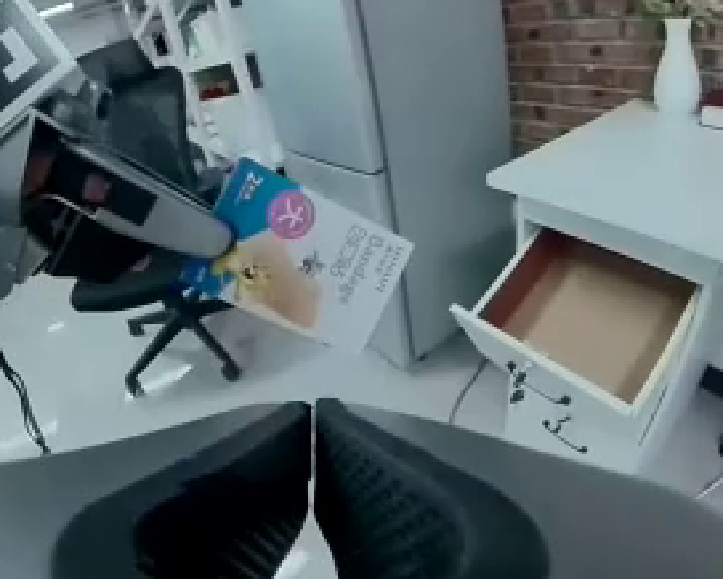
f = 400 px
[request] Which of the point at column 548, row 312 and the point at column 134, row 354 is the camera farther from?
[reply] For the point at column 548, row 312 versus the point at column 134, row 354, the deeper object is the point at column 134, row 354.
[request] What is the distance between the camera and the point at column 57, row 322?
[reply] The point at column 57, row 322 has a depth from the camera of 1.97m.
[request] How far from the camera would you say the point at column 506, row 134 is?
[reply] Looking through the camera, the point at column 506, row 134 is about 1.20m away.
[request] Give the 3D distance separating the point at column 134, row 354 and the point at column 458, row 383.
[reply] The point at column 134, row 354 and the point at column 458, row 383 are 1.38m apart.
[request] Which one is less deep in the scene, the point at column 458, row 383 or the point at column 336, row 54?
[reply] In the comparison between the point at column 458, row 383 and the point at column 336, row 54, the closer to the camera is the point at column 336, row 54.
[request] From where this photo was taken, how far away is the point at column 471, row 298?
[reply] The camera sees the point at column 471, row 298 at a depth of 1.46m.
